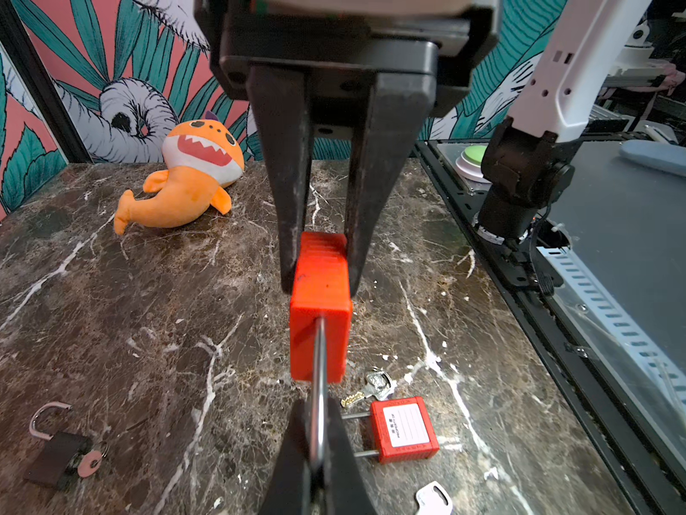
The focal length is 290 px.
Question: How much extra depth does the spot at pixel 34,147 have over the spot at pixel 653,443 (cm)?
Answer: around 21.2 centimetres

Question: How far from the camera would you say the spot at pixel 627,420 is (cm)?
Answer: around 28.9 centimetres

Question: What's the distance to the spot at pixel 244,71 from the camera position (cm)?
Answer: around 9.1 centimetres

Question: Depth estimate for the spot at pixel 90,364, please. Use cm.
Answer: around 26.8 centimetres

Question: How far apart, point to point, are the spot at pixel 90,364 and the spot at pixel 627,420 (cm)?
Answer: around 50.6 centimetres

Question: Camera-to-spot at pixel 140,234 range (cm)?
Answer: around 40.0 centimetres

